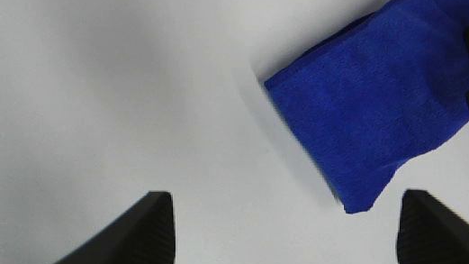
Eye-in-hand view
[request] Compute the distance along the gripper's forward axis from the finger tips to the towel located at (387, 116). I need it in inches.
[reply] 6.9 inches
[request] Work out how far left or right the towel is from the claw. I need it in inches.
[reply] 2.8 inches right
